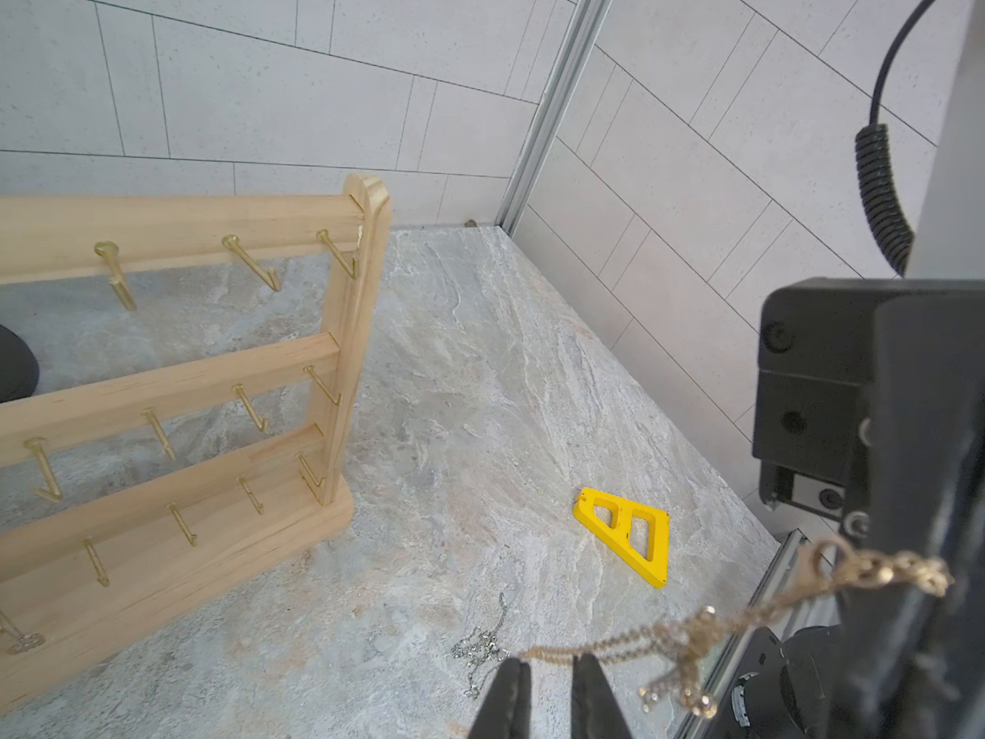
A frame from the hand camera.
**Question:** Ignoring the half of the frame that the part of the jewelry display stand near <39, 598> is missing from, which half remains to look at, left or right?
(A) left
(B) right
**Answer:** A

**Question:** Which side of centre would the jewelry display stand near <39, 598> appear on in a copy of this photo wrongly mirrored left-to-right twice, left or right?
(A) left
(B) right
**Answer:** A

